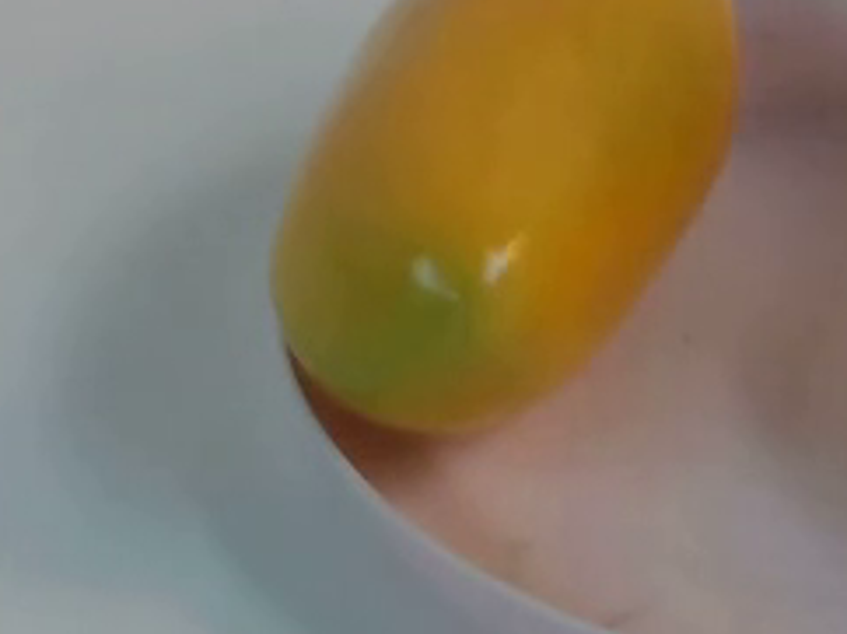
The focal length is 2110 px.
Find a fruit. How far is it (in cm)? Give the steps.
Pixel: (516, 159)
Edges: (361, 64), (660, 258)
Size in pixels = sqrt((660 - 361)^2 + (258 - 64)^2) = 356 px
Real size: about 5.3 cm
Distance from the camera = focal length * real size / size in pixels = 2110 * 5.3 / 356 = 31.4 cm
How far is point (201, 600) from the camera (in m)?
0.31
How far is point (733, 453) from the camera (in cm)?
31.8
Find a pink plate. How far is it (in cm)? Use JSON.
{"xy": [813, 593], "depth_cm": 29.5}
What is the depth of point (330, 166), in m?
0.30
